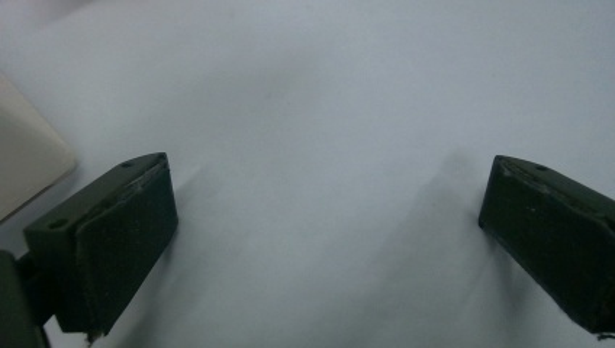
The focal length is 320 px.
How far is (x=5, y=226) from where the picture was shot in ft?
0.30

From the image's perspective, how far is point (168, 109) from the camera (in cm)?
11.1

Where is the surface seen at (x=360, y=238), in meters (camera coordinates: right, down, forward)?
(0.016, 0.019, 0.095)

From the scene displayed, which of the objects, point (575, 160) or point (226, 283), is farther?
point (575, 160)

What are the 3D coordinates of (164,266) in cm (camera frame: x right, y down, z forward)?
(-4.1, 2.6, 9.0)

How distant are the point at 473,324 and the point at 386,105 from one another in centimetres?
7.5

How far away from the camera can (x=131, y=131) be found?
107mm

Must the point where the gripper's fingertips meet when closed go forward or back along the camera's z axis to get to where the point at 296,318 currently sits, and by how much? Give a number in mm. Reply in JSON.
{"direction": "back", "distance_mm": 26}

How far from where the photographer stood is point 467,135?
0.365 ft

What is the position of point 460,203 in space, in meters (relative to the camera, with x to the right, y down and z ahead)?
(0.049, 0.009, 0.101)

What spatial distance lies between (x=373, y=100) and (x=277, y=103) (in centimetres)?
3.5

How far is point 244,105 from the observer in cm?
11.3

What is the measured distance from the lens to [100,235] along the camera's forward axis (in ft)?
0.19

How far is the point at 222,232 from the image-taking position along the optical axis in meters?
0.10

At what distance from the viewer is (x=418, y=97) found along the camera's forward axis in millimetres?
117

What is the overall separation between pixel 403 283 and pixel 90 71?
0.432 ft

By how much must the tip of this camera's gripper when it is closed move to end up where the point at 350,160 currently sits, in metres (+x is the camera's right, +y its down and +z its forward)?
(0.004, -0.007, -0.006)

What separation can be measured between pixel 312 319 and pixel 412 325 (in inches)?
1.08

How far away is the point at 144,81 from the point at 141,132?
0.072 ft

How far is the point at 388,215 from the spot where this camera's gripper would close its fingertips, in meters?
0.02

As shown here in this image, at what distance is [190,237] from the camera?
9.4 centimetres

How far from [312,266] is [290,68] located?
7.3 centimetres

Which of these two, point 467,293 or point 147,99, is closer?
point 467,293

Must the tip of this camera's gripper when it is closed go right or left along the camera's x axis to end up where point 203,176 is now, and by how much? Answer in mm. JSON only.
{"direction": "left", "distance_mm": 43}

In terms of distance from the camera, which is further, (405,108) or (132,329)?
(405,108)
